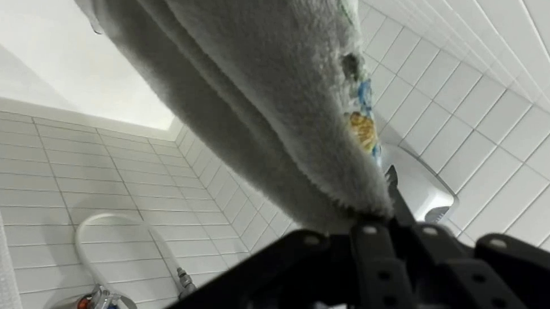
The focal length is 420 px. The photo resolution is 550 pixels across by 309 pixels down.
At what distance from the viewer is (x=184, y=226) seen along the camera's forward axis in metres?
1.523

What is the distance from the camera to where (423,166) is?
106.2 centimetres

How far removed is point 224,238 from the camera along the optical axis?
1.590m

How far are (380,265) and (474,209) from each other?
3.155 feet

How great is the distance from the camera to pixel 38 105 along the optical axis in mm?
1588

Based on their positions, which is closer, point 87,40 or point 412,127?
point 412,127

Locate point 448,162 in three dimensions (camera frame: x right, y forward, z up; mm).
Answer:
(436, 1016, -20)

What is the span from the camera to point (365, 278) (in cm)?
9.4

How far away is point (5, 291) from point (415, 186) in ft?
2.733

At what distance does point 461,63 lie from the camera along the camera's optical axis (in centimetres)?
104.1

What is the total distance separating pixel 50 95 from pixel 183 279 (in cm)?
88.0

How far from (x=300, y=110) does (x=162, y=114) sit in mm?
1891

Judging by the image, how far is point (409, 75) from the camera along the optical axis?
1158mm

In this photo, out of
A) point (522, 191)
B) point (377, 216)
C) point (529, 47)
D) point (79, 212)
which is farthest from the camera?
point (79, 212)

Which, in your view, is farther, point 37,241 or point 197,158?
point 197,158

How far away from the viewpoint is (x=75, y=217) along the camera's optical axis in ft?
4.196

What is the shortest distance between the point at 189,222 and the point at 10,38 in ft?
2.791

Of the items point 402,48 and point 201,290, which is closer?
point 201,290

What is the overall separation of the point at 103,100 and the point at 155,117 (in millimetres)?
240

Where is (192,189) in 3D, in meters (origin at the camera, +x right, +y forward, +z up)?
(-0.341, 1.745, -0.147)

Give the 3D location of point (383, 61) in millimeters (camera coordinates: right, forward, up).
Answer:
(326, 1239, 280)

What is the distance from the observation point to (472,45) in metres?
0.853

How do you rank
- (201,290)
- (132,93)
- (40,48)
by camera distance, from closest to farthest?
1. (201,290)
2. (40,48)
3. (132,93)
